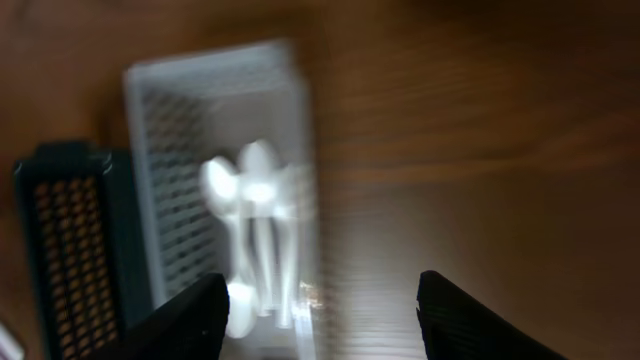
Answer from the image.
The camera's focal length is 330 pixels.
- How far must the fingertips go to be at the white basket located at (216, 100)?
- Approximately 0.271 meters.
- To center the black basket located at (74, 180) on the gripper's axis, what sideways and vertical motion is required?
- 0.246 meters to the left and 0.065 meters down.
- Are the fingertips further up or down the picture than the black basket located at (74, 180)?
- Down.
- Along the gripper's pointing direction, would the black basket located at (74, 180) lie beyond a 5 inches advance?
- Yep.
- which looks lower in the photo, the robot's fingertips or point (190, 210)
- The robot's fingertips.
